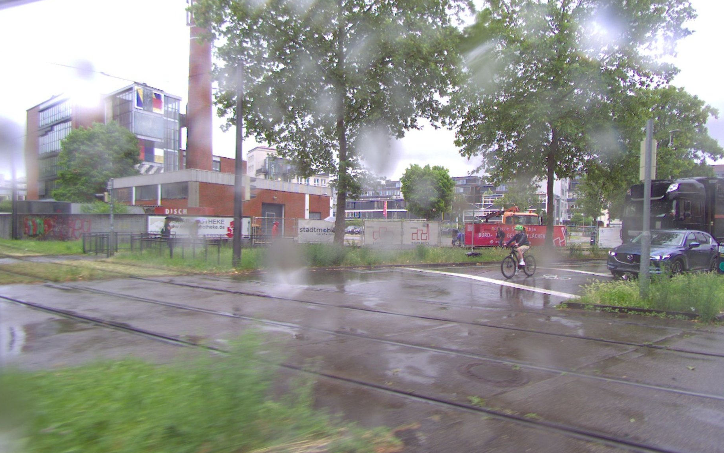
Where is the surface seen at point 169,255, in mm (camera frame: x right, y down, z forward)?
(-7013, 1012, 14298)

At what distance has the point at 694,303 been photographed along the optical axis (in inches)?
262

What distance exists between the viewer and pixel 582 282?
8.14 m

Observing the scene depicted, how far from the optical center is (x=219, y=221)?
23.3 m

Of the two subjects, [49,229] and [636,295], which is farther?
[49,229]

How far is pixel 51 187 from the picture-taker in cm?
4317

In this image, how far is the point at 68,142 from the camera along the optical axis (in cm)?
4370

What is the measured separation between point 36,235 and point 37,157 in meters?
42.5

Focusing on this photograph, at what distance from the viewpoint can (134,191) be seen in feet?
105

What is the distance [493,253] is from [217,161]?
5834 cm

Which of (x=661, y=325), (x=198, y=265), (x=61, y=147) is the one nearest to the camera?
(x=661, y=325)

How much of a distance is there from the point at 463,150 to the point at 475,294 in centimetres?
1540

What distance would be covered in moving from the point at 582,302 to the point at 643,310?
3.37ft

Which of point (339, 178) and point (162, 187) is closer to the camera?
point (339, 178)

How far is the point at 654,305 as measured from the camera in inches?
288

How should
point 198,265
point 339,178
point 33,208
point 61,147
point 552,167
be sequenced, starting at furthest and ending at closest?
point 61,147 > point 33,208 > point 552,167 > point 339,178 > point 198,265

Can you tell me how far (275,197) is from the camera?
33320 mm

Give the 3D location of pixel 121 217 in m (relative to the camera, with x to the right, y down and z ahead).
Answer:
(-14.05, -0.52, 23.03)

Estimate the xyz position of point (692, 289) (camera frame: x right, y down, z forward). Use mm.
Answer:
(5935, 1096, 6868)

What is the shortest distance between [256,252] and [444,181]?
119 ft

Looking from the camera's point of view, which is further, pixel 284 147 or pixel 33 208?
pixel 33 208

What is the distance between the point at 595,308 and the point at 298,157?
1734cm

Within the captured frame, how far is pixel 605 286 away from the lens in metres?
8.37
